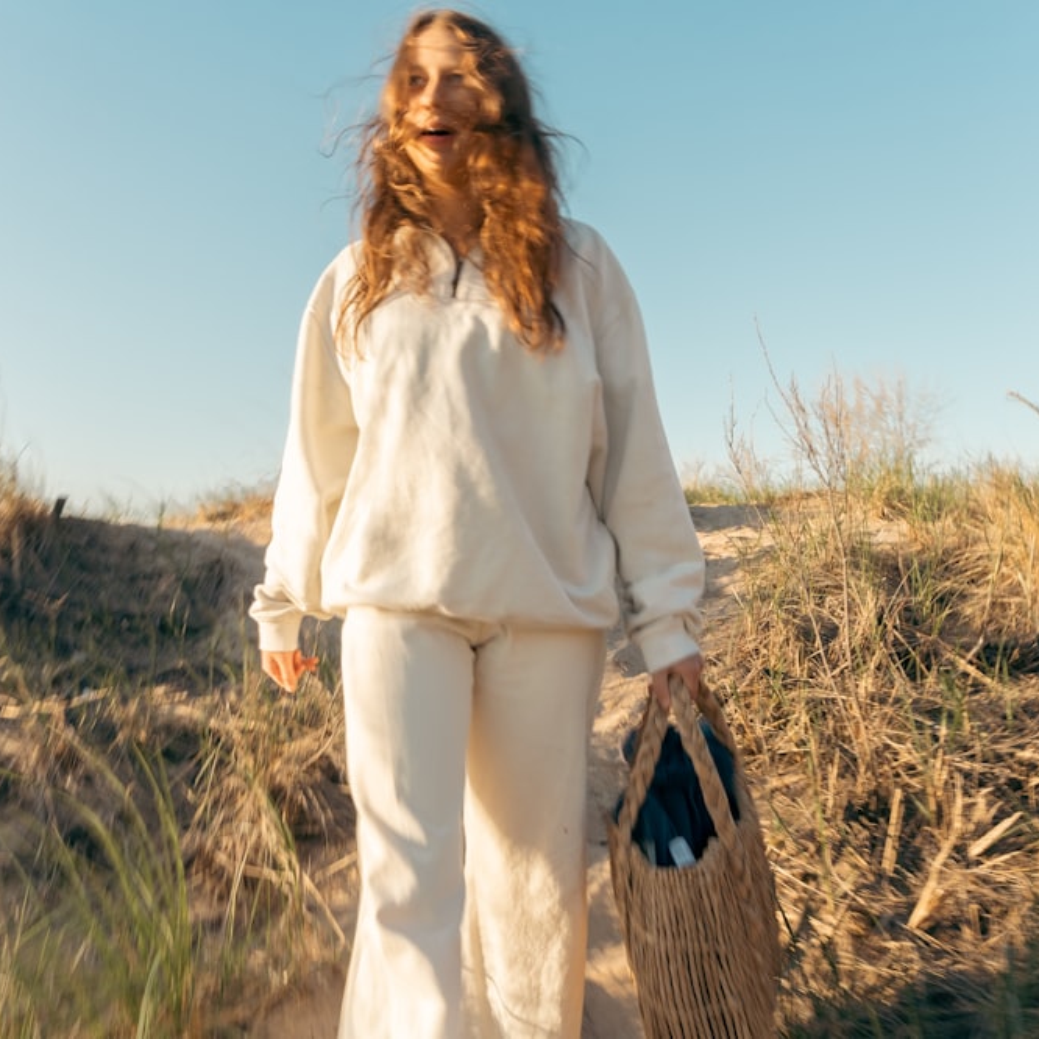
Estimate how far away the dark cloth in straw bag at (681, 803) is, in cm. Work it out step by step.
Edge pixels: (668, 724), (668, 867)
Physical span ≈ 25.9 cm
Span in pixels = 867 - 724 = 143 px
Focal length ≈ 1170 px
Depth = focal length · physical span / span in pixels = 1170 · 25.9 / 143 = 211.9 cm
